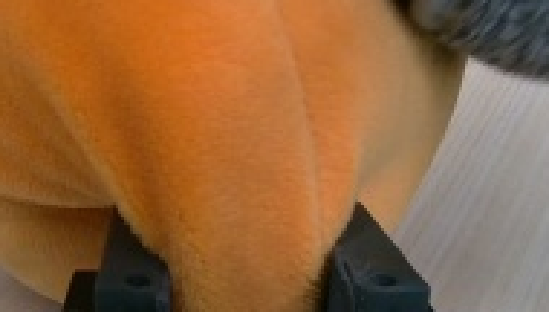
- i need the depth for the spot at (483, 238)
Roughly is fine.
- 20 centimeters
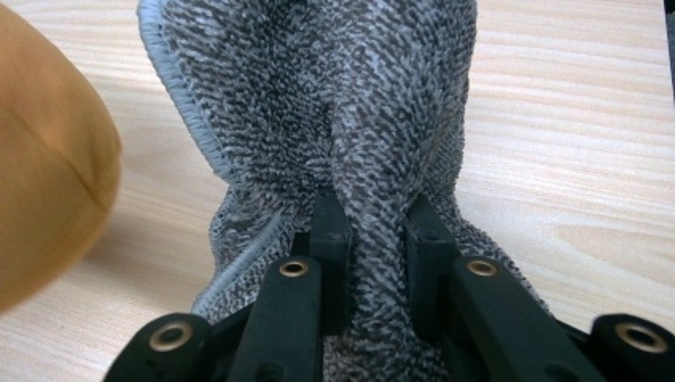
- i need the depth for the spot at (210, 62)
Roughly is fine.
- 8 centimeters
